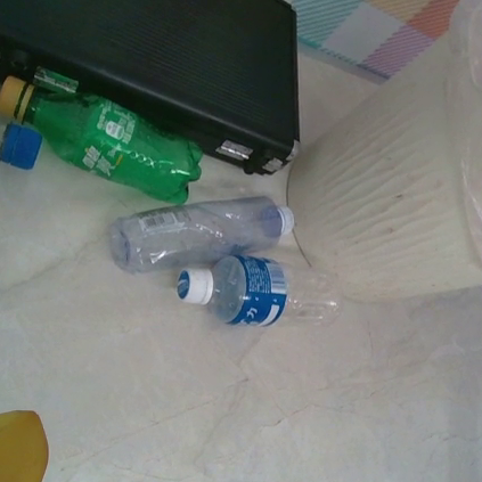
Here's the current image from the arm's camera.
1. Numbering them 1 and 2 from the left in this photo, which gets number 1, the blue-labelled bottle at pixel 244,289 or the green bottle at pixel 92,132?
the green bottle
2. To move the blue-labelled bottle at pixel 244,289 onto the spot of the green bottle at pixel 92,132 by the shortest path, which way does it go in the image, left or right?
left
